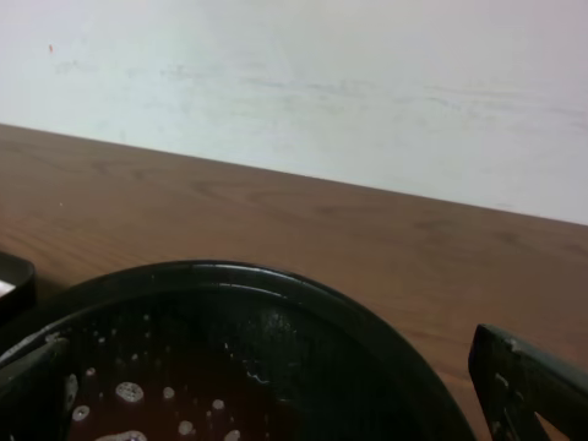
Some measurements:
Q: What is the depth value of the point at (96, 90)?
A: 69.4 cm
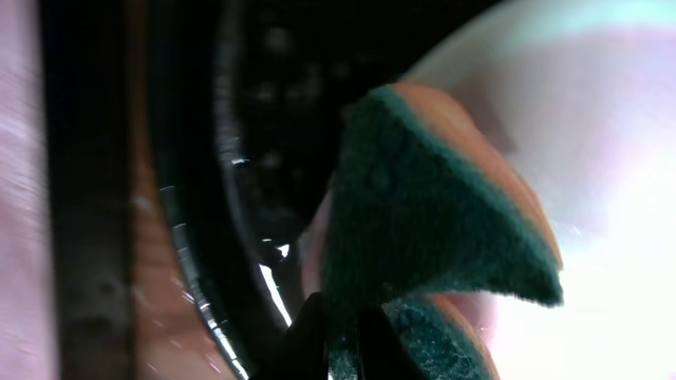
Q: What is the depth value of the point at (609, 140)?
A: 10.6 cm
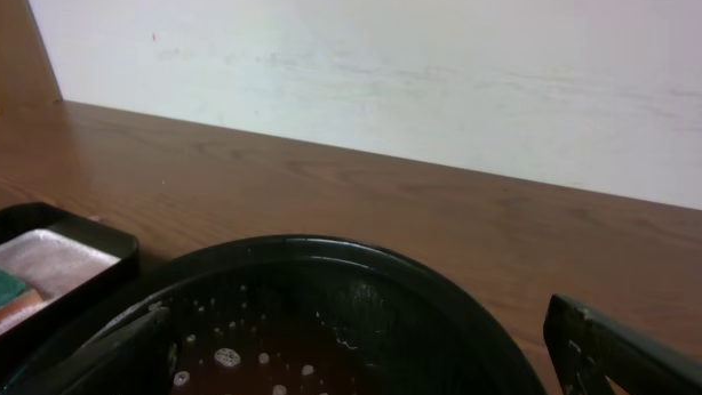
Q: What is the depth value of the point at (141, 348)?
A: 8.0 cm
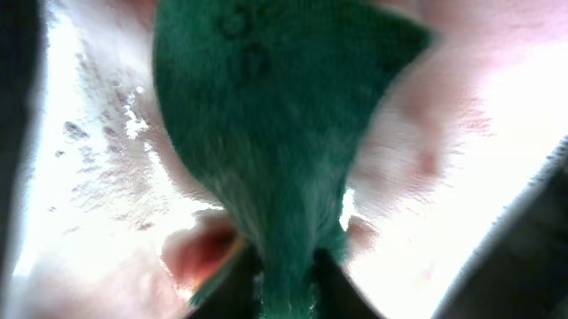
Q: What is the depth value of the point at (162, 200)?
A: 11.0 cm
